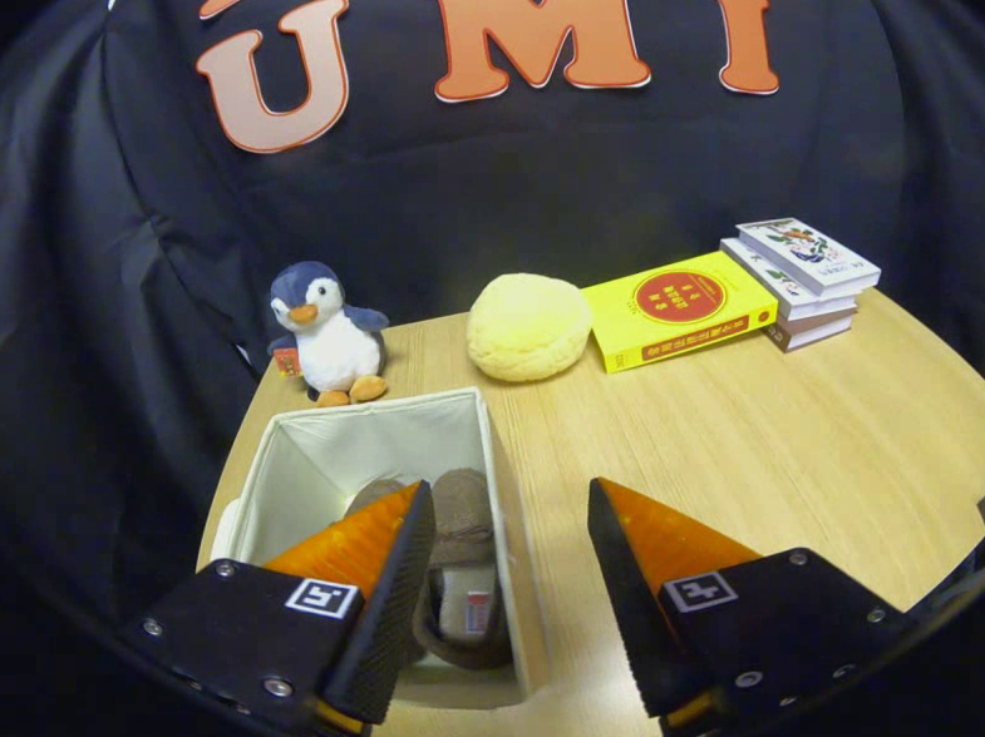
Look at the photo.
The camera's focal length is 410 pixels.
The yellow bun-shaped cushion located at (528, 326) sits 0.48 meters from the camera.
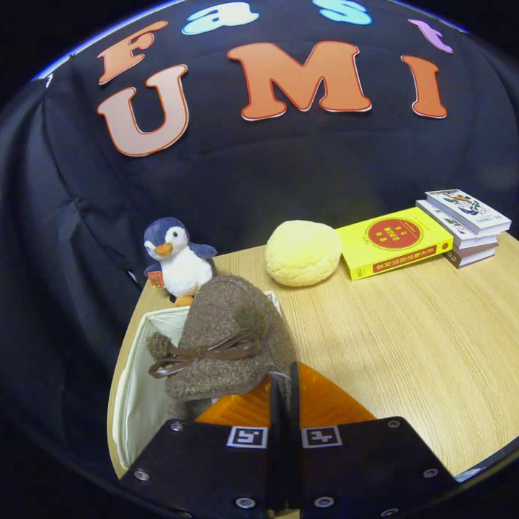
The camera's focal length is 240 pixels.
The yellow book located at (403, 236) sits 0.49 meters from the camera.
